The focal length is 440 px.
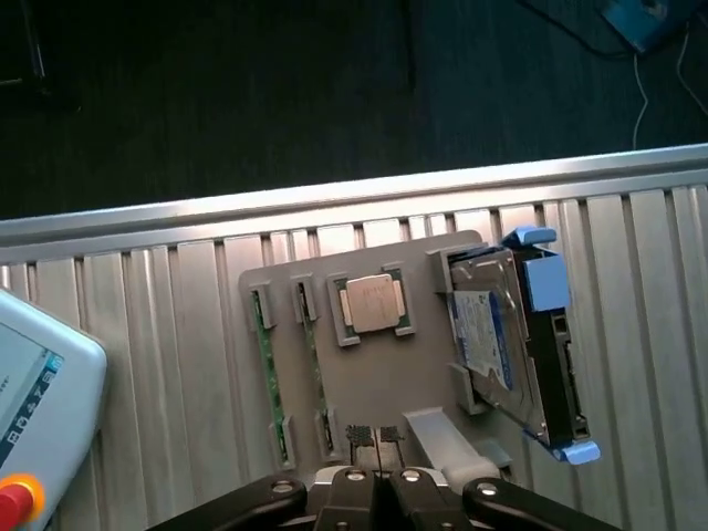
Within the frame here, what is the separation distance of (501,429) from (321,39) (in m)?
1.227

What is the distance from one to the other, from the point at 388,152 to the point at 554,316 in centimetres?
108.8

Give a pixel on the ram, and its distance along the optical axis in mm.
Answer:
(315,364), 350 mm

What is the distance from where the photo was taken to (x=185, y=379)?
14.44 inches

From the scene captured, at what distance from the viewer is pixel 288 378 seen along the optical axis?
0.361 metres

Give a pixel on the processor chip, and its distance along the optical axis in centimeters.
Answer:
[372,301], 35.2 centimeters

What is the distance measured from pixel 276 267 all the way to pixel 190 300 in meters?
0.079

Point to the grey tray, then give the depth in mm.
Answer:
(381, 383), 362 mm

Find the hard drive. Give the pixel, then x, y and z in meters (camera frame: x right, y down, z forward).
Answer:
(491, 333), at (0.085, 0.039, 0.267)

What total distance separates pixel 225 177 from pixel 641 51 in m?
1.300

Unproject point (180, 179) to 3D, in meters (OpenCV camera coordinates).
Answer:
(-0.482, -0.254, 1.214)

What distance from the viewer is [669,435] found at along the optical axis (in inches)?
14.96

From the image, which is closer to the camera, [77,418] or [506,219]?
[77,418]

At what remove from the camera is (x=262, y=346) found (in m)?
0.338

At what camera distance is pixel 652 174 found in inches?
15.36

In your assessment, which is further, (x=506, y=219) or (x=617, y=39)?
(x=617, y=39)

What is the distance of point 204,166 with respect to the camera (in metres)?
1.219

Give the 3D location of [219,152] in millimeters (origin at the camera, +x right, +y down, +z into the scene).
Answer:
(-376, -334, 1224)

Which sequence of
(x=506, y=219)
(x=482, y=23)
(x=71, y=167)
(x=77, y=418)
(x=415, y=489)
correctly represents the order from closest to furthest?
(x=415, y=489) < (x=77, y=418) < (x=506, y=219) < (x=71, y=167) < (x=482, y=23)

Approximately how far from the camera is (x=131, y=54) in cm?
123.4

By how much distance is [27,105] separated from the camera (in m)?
1.206
